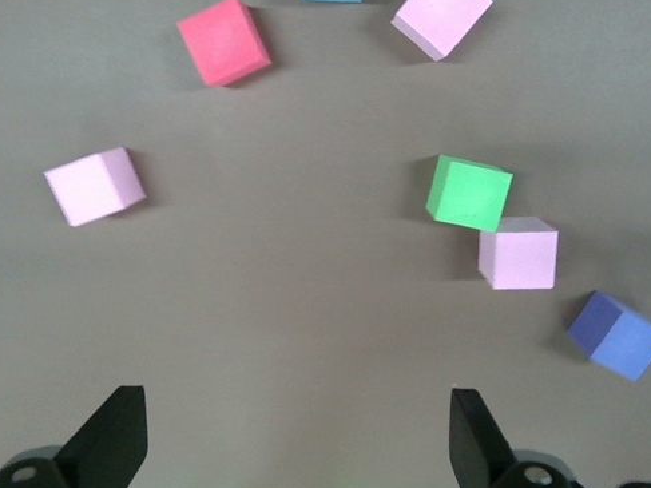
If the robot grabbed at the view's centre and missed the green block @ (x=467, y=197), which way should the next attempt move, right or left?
Right.
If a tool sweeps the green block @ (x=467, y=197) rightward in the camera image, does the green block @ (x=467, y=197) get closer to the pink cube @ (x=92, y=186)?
No.
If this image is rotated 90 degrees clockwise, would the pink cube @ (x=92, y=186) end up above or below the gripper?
Above.
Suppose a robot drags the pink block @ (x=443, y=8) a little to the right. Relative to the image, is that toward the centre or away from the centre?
Away from the centre.
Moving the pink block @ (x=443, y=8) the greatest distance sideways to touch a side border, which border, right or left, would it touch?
Left.
